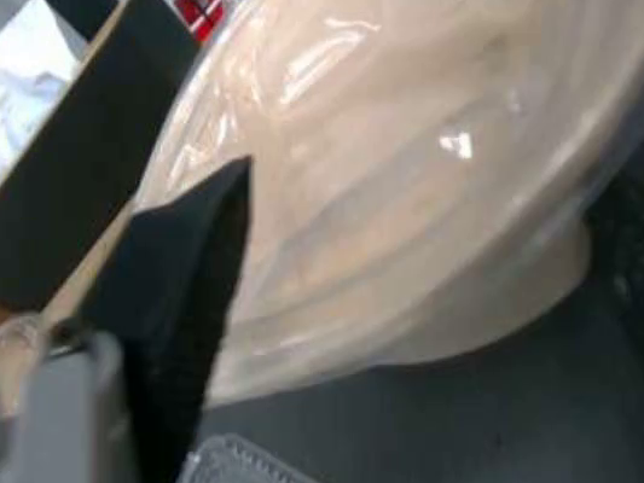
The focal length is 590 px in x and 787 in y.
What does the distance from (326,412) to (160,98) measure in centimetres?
30.1

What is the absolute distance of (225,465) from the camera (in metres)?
0.239

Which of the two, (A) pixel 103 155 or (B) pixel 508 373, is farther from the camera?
(A) pixel 103 155

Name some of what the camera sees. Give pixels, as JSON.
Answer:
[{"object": "shallow beige bowl", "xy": [440, 88]}]

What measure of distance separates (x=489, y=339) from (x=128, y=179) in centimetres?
37.3

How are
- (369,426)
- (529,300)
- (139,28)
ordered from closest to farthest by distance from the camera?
(529,300) < (369,426) < (139,28)

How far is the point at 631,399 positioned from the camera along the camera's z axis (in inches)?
5.53

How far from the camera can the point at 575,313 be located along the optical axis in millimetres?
161

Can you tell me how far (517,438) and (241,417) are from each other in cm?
12.9

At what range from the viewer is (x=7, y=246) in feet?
1.626

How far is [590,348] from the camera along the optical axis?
0.504ft

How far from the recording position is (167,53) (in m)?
0.475

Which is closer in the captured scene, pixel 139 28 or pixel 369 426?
pixel 369 426

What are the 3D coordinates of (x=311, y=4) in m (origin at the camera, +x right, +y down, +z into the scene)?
(-0.004, -0.069, 0.222)

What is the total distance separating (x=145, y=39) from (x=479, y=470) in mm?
381

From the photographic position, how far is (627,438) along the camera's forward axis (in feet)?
0.451

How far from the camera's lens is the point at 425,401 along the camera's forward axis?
0.186 metres

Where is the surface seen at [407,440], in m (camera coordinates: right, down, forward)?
(0.027, 0.046, 0.186)
